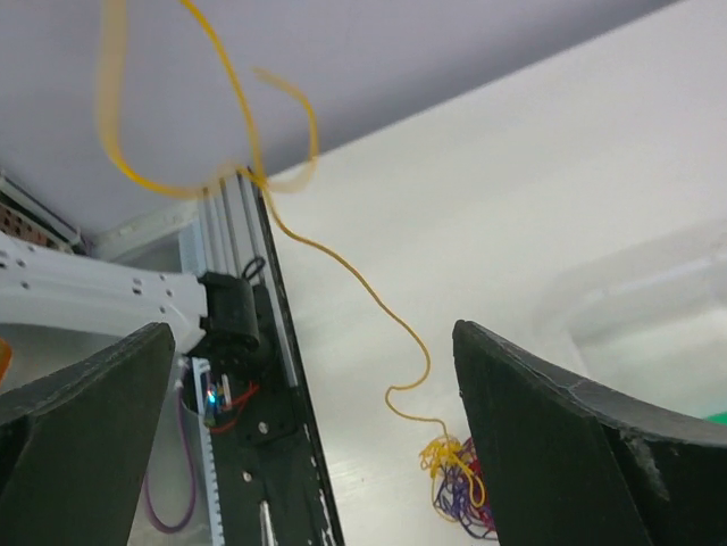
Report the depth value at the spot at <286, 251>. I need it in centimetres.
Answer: Roughly 65.2 centimetres from the viewpoint.
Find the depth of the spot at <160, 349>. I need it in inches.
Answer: It's 5.2 inches away.
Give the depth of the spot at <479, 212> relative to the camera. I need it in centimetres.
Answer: Approximately 60.8 centimetres.
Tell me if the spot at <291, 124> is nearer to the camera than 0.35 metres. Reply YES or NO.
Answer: NO
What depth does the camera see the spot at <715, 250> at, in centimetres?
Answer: Somewhere near 52.0 centimetres.
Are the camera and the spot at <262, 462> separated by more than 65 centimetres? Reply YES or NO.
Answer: NO
